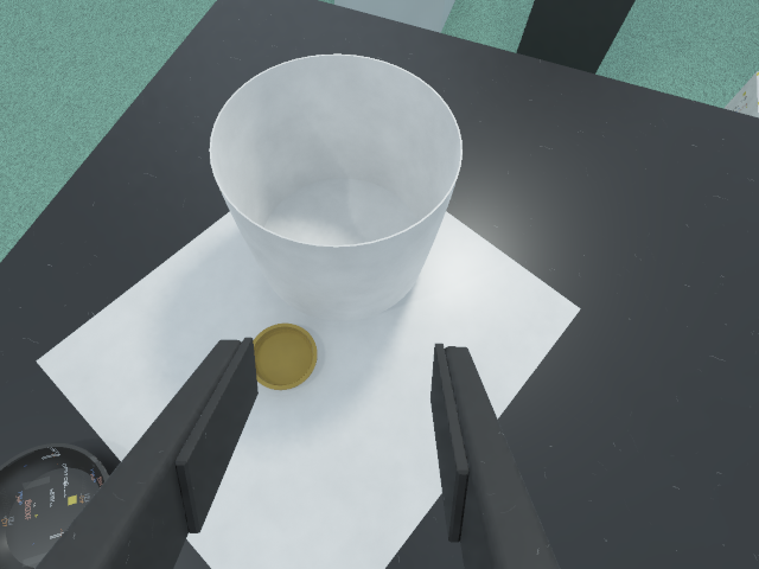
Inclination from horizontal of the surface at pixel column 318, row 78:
88°
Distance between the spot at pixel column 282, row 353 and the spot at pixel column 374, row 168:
27.8 cm
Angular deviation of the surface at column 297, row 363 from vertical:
90°
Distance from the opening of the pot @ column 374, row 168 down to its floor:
19.2 cm
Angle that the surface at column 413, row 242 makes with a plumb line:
2°
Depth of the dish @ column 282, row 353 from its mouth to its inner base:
1.1 cm
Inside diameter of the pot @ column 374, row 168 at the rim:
23.7 cm
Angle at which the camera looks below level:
64°
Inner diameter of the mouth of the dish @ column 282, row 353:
7.0 cm
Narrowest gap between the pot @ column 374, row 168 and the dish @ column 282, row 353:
2.0 cm
